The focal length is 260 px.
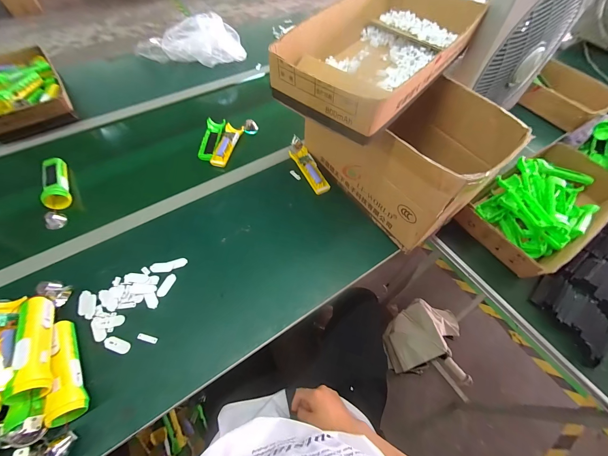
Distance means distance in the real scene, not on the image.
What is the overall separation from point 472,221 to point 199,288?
672 millimetres

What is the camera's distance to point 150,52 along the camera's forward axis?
3.569 ft

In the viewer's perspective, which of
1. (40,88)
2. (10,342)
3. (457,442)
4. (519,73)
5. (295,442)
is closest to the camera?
(295,442)

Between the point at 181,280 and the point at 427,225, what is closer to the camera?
the point at 427,225

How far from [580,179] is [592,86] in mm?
459

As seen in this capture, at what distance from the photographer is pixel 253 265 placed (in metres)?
0.59

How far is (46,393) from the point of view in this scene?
40.0 centimetres

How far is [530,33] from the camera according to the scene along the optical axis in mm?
571

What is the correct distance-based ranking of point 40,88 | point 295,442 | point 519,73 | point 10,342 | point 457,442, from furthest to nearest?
point 457,442, point 40,88, point 519,73, point 10,342, point 295,442

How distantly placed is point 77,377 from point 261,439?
333mm

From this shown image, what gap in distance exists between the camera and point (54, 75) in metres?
0.94

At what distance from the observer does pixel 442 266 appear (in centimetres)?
142.8

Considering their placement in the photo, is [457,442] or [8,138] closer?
[8,138]

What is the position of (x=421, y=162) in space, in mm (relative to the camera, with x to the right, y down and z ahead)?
(197, -111, 431)

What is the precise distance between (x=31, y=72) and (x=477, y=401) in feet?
6.97

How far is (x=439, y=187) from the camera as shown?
427mm

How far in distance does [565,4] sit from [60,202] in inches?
49.75

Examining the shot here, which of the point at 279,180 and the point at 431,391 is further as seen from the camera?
the point at 431,391

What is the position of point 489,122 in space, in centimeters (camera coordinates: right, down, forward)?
(36.8, -20.9, 50.9)

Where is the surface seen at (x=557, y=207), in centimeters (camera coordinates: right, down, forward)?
(63.7, -5.3, 64.5)

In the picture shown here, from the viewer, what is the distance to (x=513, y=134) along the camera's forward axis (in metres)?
0.48

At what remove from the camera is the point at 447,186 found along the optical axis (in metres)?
0.42

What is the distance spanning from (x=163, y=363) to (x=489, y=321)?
147.6 centimetres
